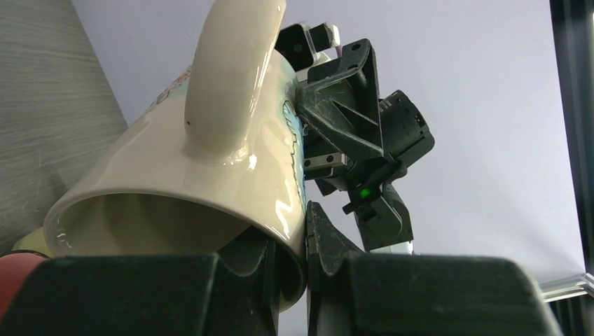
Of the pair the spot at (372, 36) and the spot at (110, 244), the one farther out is the spot at (372, 36).
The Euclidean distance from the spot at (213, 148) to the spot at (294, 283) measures 0.06 m.
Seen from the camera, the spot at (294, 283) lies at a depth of 0.11 m.
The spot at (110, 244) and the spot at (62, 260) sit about 0.10 m from each other.
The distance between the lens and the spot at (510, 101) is 0.67 m.
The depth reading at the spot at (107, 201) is 0.12 m.
